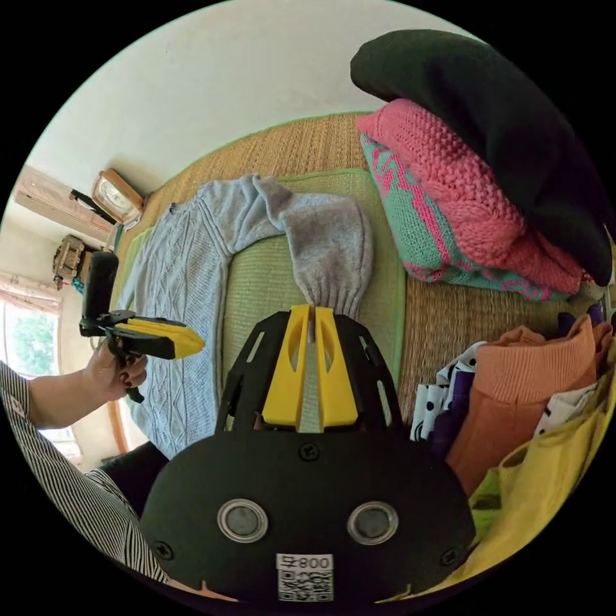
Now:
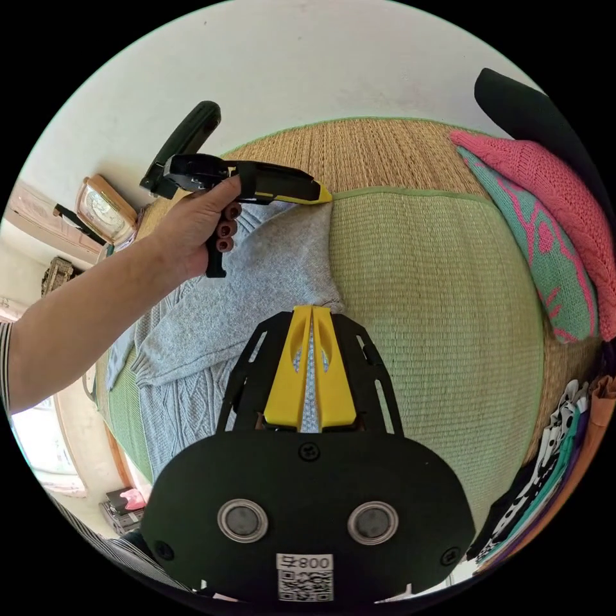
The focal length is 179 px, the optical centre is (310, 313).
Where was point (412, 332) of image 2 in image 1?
[265, 265]
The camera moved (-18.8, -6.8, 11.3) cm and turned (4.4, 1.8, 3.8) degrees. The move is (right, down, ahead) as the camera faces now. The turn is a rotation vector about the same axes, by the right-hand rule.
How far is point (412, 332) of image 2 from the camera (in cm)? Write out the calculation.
In image 1: (265, 265)
Lens distortion: too large to triangulate
Depth by eye ≈ 16.4 cm
